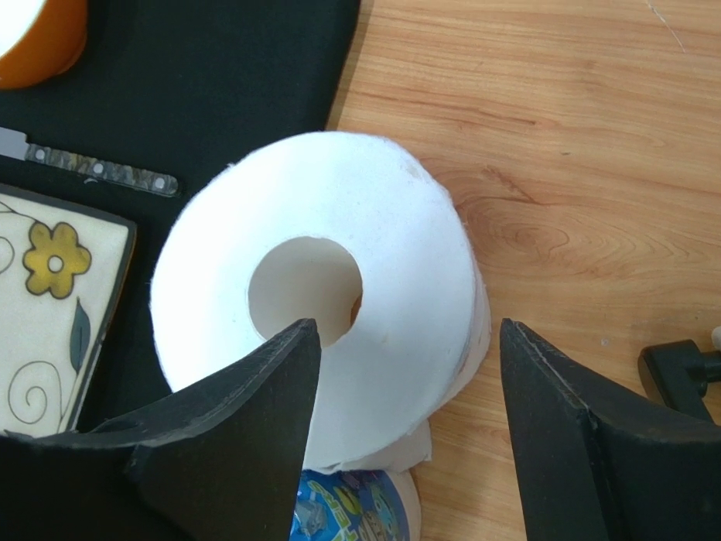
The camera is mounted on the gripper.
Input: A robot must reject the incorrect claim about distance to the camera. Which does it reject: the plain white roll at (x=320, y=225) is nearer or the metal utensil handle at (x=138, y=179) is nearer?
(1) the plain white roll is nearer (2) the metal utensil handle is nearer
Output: 2
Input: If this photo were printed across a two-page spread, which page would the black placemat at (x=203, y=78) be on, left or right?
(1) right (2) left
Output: 2
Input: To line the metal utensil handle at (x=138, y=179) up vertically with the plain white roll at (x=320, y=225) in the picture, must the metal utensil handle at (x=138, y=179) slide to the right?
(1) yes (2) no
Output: 1
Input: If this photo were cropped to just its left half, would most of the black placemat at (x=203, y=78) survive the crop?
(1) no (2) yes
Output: 2
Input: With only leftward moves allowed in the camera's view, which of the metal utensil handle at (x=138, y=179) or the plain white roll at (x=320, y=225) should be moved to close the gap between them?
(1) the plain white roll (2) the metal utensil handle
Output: 1
